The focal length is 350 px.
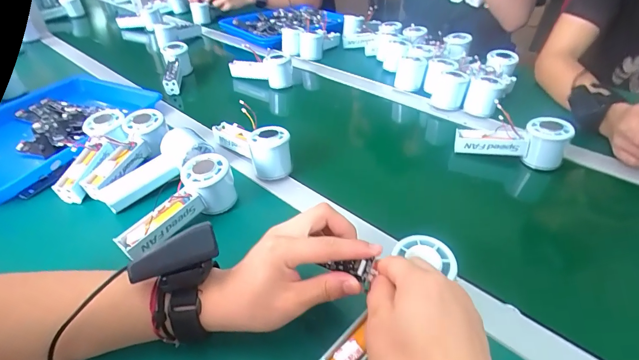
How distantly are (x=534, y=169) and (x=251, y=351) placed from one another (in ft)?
1.55

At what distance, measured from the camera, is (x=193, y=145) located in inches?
19.16

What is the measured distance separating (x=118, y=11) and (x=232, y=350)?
162.8 cm

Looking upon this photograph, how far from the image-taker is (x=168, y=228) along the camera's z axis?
40.1cm

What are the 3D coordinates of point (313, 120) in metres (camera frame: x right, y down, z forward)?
(-0.022, -0.238, 1.395)

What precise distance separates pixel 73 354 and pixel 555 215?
110.3 centimetres

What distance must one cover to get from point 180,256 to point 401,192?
1.27 metres

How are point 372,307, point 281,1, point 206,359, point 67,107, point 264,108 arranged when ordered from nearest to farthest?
point 372,307 < point 206,359 < point 67,107 < point 264,108 < point 281,1

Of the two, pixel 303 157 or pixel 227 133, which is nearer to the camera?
pixel 227 133

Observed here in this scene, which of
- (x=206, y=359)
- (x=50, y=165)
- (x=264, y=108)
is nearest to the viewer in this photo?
(x=206, y=359)

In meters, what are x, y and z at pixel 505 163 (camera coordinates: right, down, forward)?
(0.292, -0.025, 0.543)

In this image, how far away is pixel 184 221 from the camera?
417 mm

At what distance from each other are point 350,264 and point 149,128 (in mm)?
387

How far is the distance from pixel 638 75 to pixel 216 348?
98.5cm

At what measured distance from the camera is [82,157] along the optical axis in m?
0.49

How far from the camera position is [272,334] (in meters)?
0.33

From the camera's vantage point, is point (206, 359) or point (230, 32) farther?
point (230, 32)

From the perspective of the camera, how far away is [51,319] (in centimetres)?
28.5

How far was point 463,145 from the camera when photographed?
1.789 ft

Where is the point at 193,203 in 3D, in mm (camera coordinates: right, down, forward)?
(-151, 29, 416)

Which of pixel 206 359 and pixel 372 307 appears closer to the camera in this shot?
pixel 372 307

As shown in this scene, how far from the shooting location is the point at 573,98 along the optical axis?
579 mm

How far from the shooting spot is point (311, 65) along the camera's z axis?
84.9 centimetres
